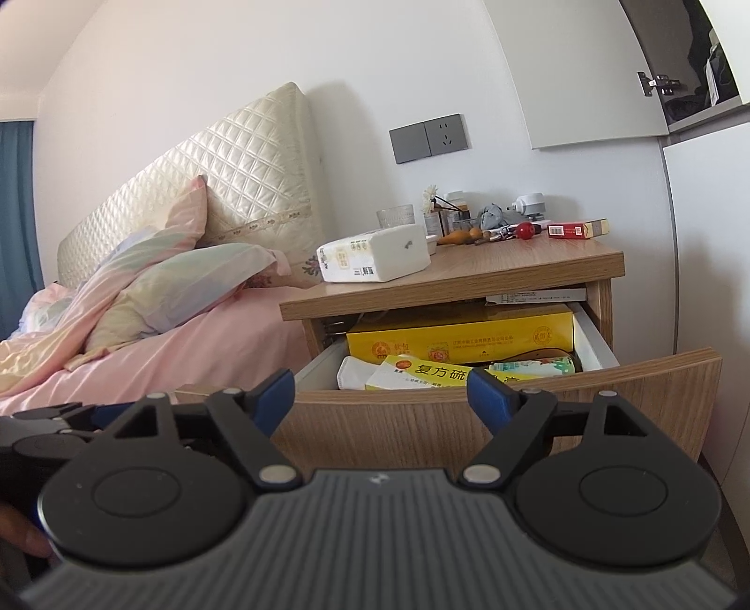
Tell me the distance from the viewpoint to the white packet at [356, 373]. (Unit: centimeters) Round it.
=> 37 centimeters
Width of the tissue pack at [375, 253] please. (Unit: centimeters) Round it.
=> 6 centimeters
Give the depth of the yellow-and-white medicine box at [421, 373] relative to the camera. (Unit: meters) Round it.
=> 0.32 meters
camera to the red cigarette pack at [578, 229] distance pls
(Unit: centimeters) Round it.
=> 41 centimeters
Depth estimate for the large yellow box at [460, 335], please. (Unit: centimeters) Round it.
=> 39 centimeters
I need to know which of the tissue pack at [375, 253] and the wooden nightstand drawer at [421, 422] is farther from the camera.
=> The tissue pack
